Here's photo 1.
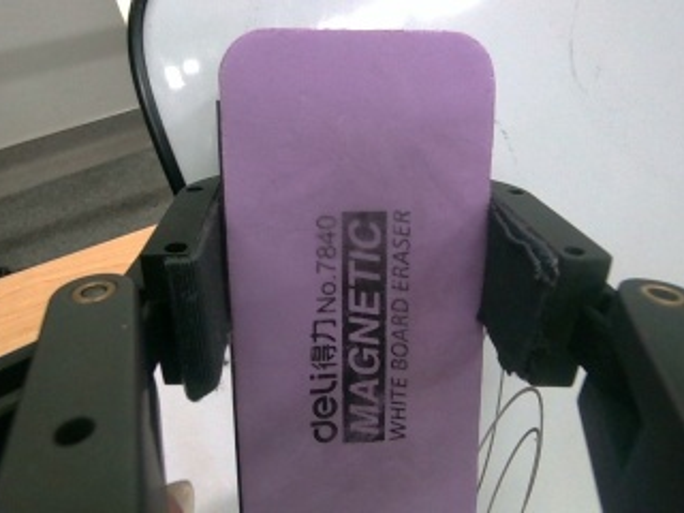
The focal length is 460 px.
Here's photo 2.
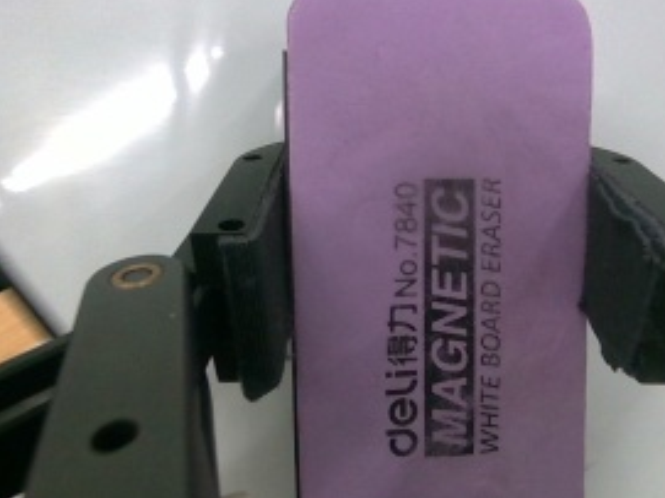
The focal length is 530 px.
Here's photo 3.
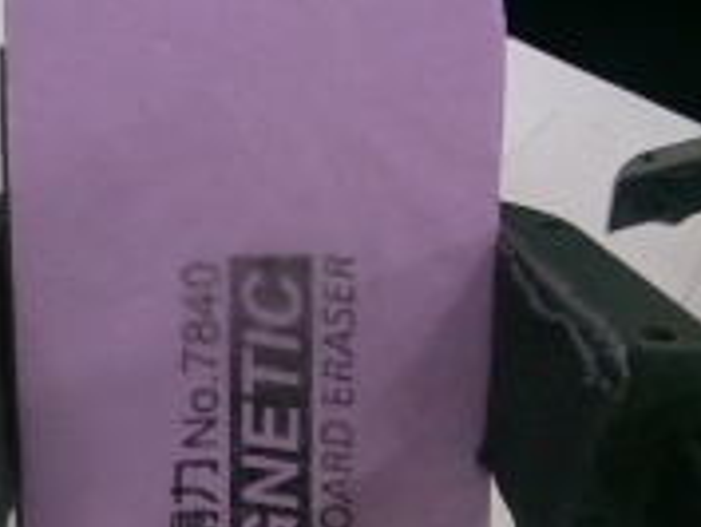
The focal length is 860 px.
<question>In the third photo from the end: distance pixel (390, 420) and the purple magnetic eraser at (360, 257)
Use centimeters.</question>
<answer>3.6 cm</answer>
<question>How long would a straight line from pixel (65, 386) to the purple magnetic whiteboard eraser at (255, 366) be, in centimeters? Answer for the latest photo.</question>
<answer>2.1 cm</answer>
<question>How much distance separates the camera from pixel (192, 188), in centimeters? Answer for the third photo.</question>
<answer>9.4 cm</answer>
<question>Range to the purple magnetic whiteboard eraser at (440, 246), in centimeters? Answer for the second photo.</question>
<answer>9.2 cm</answer>
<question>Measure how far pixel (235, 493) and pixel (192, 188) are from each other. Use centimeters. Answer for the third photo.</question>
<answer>3.5 cm</answer>
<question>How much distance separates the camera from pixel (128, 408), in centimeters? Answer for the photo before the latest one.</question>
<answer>5.6 cm</answer>
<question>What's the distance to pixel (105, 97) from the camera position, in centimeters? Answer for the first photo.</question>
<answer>144.6 cm</answer>
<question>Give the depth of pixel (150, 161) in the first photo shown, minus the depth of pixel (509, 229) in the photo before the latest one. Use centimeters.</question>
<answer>133.1 cm</answer>
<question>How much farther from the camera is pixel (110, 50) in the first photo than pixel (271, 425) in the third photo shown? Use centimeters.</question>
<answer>126.6 cm</answer>
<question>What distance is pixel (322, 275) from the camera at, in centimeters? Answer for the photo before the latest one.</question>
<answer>9.3 cm</answer>
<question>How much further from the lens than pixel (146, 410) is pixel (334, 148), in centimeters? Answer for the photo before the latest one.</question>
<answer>3.5 cm</answer>
